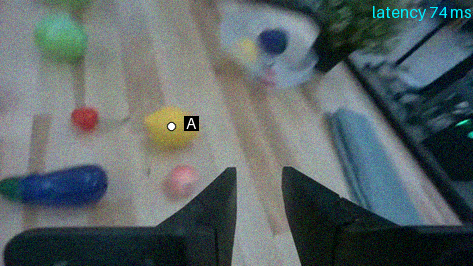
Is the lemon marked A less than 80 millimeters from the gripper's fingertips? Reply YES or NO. NO
